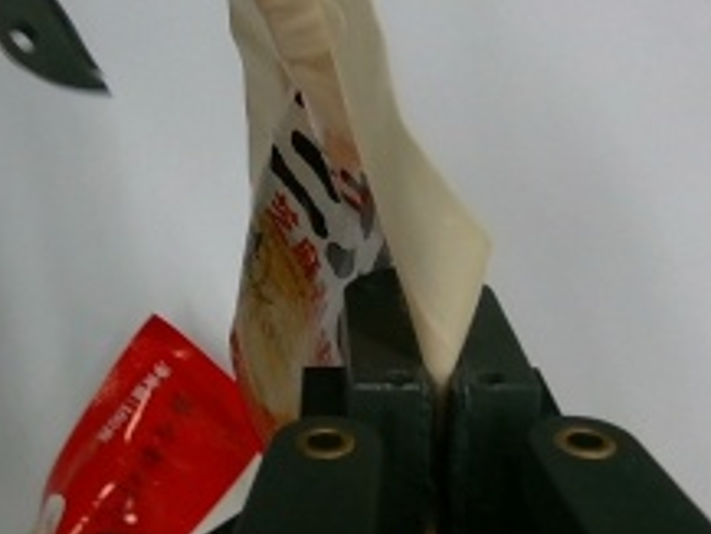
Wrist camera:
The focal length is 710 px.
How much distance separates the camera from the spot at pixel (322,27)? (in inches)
3.3 in

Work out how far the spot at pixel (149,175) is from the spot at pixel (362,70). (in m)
0.259 m

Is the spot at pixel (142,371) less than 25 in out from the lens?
Yes

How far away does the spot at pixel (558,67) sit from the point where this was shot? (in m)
0.402 m

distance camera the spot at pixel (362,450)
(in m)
0.068 m

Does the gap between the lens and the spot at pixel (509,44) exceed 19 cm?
Yes

